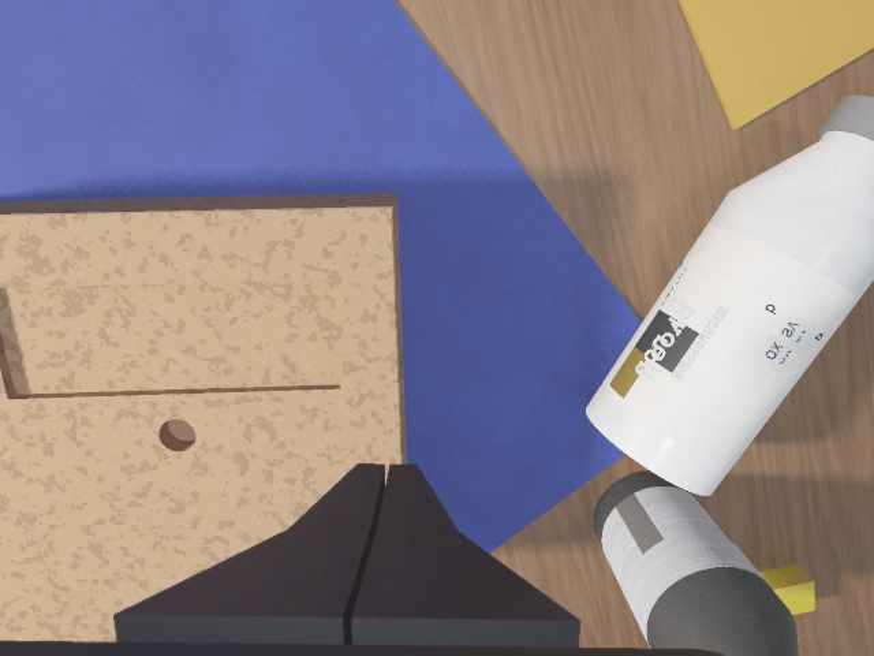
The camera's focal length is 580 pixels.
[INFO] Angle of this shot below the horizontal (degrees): 73
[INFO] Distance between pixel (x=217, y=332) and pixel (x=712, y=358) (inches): 7.1
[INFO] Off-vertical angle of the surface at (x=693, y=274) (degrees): 7
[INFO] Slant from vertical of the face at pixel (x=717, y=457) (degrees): 75
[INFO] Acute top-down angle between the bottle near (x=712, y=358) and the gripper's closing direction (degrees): 62
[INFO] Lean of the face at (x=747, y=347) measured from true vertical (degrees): 72
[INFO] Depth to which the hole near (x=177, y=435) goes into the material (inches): 0.3
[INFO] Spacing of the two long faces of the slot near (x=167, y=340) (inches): 1.5
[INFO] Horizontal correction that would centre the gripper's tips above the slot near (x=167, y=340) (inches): 3.1
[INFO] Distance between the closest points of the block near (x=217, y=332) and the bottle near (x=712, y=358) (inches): 3.1
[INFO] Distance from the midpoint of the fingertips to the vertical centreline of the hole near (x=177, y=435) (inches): 3.2
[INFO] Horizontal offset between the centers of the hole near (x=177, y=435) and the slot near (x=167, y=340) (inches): 1.4
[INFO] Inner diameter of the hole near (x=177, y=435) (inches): 0.5
